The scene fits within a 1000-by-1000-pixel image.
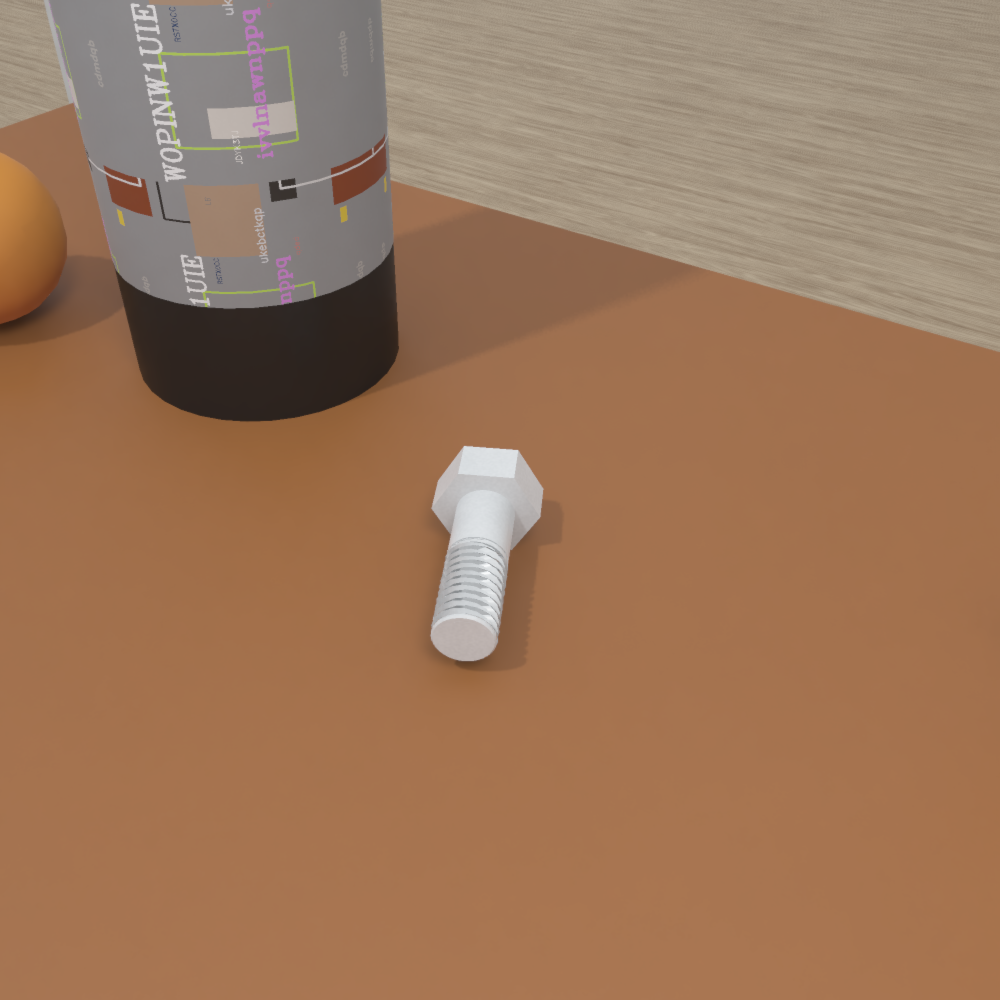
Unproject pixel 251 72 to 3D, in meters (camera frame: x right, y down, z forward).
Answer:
(-0.062, -0.106, 0.255)

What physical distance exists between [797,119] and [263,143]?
2646 mm

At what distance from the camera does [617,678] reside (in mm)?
243

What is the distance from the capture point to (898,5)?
11.417 ft

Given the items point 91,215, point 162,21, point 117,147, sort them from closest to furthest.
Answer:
point 162,21 < point 117,147 < point 91,215

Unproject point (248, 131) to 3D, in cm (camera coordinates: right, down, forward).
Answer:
(-6.5, -9.5, 26.4)

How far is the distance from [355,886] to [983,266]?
6.978 feet

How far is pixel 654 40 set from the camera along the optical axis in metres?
3.123

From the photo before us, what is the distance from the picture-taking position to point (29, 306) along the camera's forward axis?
1.152ft

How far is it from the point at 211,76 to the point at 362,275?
7.4 cm

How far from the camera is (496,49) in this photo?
302.6cm

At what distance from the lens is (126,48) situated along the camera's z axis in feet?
0.823

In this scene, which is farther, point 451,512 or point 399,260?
point 399,260

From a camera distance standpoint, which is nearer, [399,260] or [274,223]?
[274,223]

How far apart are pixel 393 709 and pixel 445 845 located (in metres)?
0.037

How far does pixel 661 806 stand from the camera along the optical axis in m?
0.217

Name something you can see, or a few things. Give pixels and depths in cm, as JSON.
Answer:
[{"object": "bolt", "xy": [480, 545], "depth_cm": 25.0}]

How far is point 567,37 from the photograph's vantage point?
3.131 metres
